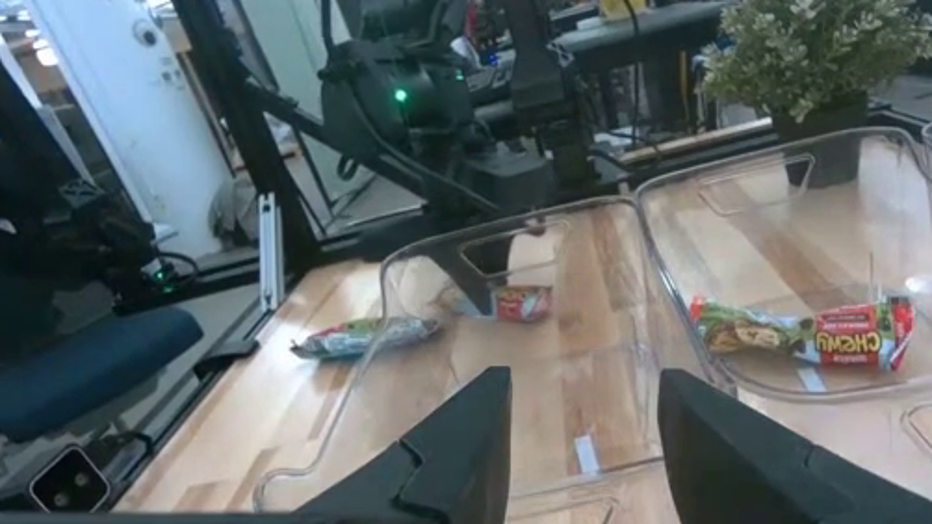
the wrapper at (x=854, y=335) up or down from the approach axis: Down
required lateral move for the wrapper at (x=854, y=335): Right
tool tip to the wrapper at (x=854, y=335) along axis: 22.1 centimeters
